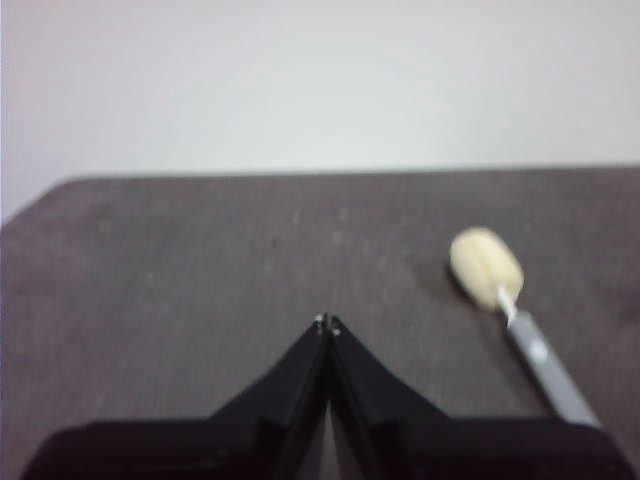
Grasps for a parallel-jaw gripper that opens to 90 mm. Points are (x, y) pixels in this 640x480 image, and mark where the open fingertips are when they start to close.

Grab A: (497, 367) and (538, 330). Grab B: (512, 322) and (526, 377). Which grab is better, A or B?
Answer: A

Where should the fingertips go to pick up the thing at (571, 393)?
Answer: [[474, 323], [540, 325]]

